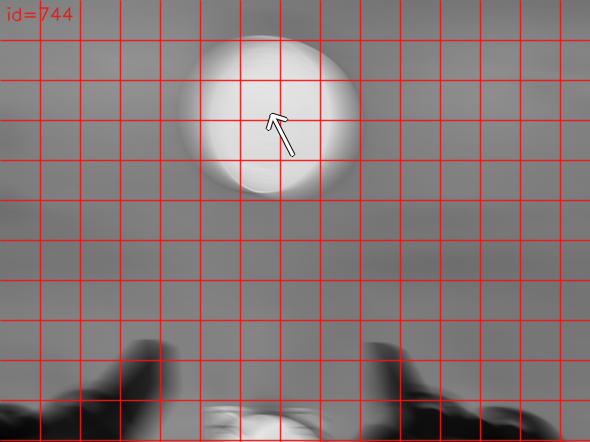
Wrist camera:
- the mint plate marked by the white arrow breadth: 23 cm
